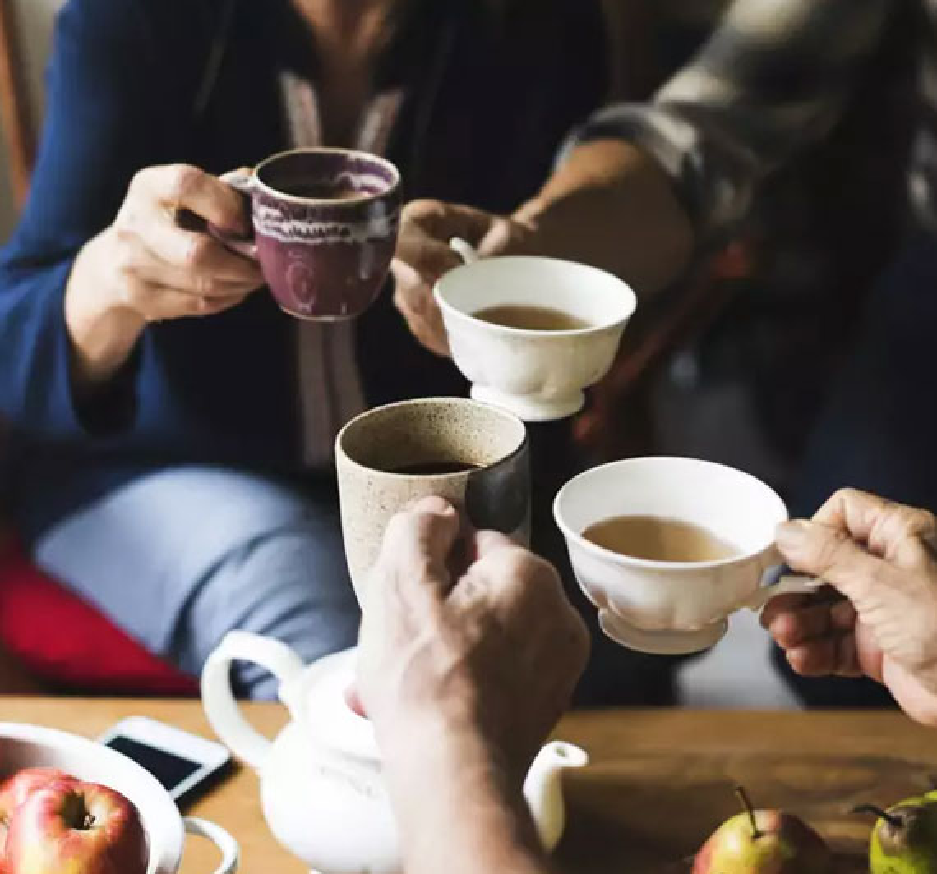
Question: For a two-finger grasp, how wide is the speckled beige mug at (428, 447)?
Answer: Just about 8.3cm.

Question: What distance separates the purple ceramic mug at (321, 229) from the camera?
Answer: About 106.1cm from the camera.

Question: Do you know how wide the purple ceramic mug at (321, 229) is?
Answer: roughly 8.5cm

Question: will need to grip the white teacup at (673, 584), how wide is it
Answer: Probably around 8.7cm.

